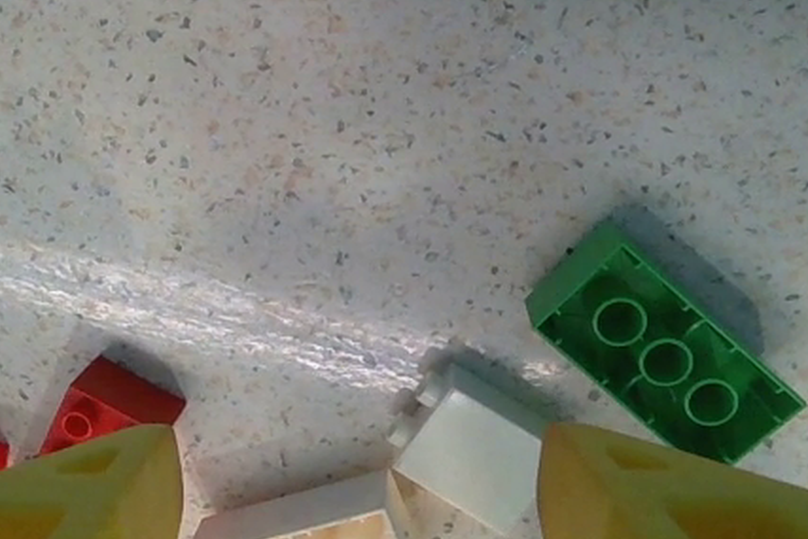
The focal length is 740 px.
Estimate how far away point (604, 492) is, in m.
0.071
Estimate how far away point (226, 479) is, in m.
0.235
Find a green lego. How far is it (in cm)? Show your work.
Pixel: (667, 360)
Opposite edges: (559, 264), (757, 445)
Size in pixels = sqrt((757 - 559)^2 + (445 - 264)^2) = 268 px
Real size: about 6.7 cm
Depth = focal length * real size / size in pixels = 740 * 6.7 / 268 = 18.5 cm
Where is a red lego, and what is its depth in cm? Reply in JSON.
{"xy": [108, 409], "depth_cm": 21.2}
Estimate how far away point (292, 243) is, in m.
0.213
